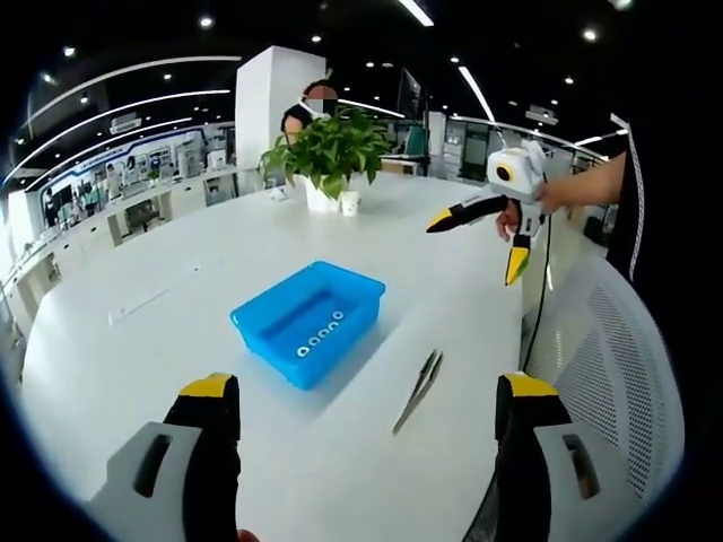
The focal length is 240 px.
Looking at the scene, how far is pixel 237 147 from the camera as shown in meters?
3.073

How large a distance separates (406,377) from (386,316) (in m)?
0.106

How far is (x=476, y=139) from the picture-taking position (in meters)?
4.736

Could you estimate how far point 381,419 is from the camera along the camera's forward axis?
201 millimetres

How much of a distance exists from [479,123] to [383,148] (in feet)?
18.626

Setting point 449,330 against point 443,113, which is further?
point 443,113

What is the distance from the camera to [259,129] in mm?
2728

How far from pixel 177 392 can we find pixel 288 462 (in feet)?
0.523

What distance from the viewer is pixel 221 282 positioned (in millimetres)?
386

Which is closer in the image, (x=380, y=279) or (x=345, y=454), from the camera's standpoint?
(x=345, y=454)

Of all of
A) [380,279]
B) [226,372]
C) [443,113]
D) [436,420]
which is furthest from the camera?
[443,113]

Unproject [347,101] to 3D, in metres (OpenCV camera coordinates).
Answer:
(-0.398, -3.637, 4.119)

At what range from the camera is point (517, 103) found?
142.42 inches

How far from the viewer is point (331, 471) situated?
0.494 ft

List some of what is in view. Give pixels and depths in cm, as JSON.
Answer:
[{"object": "plant", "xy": [330, 154], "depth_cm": 54.5}]

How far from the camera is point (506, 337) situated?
0.293 meters

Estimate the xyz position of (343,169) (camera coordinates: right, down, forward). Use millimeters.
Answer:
(-63, -290, 633)

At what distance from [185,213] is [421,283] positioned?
106.82 inches
